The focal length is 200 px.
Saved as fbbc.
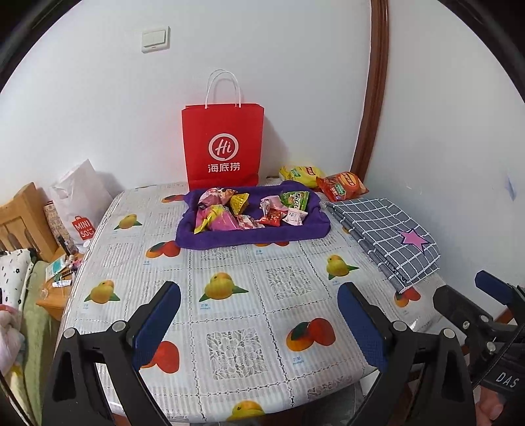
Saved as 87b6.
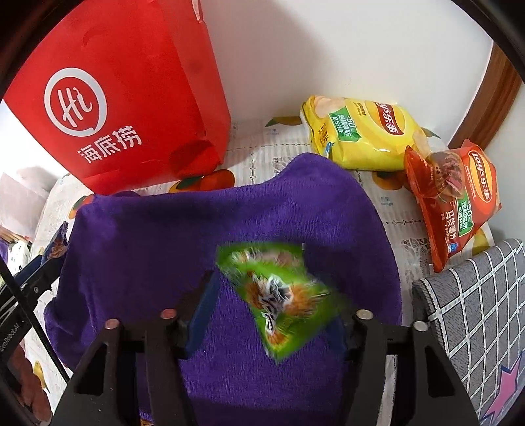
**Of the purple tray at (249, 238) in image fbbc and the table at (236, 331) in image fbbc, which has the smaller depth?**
The table.

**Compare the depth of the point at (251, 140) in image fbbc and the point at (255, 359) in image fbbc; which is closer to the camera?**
The point at (255, 359) in image fbbc.

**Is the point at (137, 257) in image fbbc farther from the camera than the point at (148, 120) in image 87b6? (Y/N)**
Y.

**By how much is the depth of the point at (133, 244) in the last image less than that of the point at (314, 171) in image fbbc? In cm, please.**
53.1 centimetres.

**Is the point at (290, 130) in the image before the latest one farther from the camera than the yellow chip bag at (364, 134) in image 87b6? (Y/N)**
Y.

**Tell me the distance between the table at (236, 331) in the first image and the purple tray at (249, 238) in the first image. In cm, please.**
Approximately 20.8 centimetres.

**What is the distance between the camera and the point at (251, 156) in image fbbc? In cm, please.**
Approximately 57.8 centimetres.

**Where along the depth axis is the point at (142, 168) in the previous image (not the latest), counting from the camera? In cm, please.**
Approximately 61.0 centimetres.

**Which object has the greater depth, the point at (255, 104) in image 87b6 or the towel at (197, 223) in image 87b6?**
The point at (255, 104) in image 87b6.

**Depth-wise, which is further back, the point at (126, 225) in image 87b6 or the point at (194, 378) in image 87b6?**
The point at (126, 225) in image 87b6.

